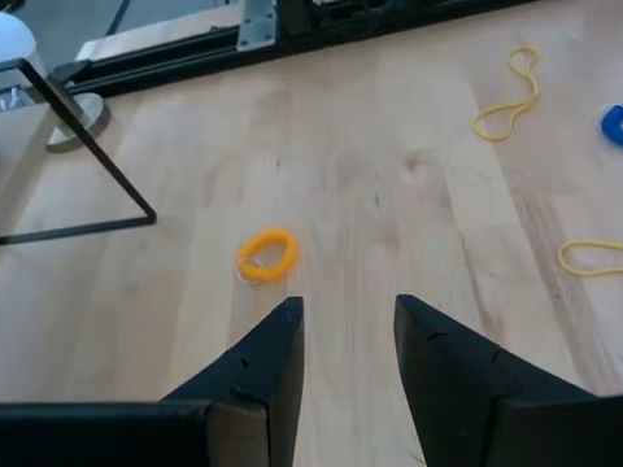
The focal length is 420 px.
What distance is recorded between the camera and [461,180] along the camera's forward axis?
1.194 ft

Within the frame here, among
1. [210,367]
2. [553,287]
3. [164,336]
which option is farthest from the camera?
[164,336]

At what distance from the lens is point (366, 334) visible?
1.000 ft

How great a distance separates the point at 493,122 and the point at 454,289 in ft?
0.592

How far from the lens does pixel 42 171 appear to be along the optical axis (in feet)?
1.707

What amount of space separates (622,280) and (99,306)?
1.362ft

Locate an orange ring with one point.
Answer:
[268,254]

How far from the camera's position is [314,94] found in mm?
481

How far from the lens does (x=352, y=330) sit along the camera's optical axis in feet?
1.013

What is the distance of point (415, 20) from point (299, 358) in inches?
20.66

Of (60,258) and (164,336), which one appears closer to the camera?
(164,336)

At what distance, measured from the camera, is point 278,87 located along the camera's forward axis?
50.4 centimetres

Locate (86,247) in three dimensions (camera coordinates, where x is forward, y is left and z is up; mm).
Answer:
(423, 230, -14)

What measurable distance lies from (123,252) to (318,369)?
0.759 ft

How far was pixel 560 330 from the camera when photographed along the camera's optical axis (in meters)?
0.277

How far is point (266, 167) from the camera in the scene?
429 mm

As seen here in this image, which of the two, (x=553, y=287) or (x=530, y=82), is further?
(x=530, y=82)

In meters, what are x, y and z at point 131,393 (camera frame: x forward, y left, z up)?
(0.319, 0.139, -0.124)
